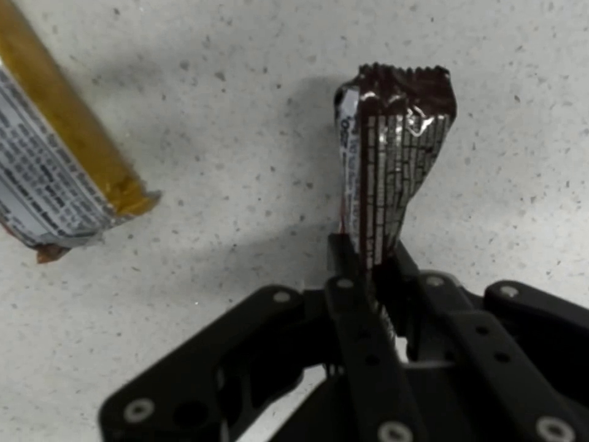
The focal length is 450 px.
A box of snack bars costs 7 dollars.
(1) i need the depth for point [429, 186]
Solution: approximately 17.5 centimetres
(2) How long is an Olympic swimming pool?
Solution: 50 metres
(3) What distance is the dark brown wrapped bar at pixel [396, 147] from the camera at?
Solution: approximately 13.0 centimetres
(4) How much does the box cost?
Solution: The box costs 7 dollars.
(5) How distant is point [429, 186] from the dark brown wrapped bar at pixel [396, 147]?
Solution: approximately 5.2 centimetres
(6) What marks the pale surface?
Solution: Small dark speckles
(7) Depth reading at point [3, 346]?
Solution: approximately 20.4 centimetres
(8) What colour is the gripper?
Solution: Black
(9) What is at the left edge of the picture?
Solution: It is a wrapped snack bar, partly out of view.
